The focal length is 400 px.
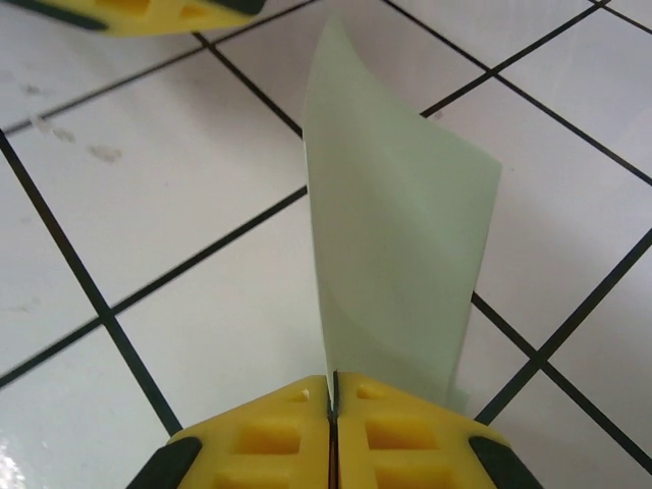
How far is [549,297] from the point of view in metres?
0.140

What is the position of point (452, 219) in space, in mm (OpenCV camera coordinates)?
(48, -11, 153)

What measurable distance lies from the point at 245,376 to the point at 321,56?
0.507 ft

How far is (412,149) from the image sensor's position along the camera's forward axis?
6.63 inches

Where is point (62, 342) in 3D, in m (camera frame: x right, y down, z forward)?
(-0.083, 0.030, 0.126)

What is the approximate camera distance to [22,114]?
17.2 centimetres

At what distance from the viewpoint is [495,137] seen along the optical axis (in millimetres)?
177

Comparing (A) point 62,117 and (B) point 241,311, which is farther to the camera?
(A) point 62,117

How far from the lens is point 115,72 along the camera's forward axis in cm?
18.7

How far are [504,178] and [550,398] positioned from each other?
3.40 inches

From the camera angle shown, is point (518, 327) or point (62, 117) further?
point (62, 117)

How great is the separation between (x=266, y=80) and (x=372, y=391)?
15.7cm

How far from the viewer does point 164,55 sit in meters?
0.194

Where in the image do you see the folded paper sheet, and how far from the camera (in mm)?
[397, 256], 144 mm

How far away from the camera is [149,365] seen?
124mm

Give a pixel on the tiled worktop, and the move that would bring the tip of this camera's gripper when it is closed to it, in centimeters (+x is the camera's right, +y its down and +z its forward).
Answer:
[152, 224], offset (-6.6, -4.3, 5.5)

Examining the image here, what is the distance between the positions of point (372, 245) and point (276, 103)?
8.3 cm

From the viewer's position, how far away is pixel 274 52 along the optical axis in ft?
0.650

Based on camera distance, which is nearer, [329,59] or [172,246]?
[172,246]
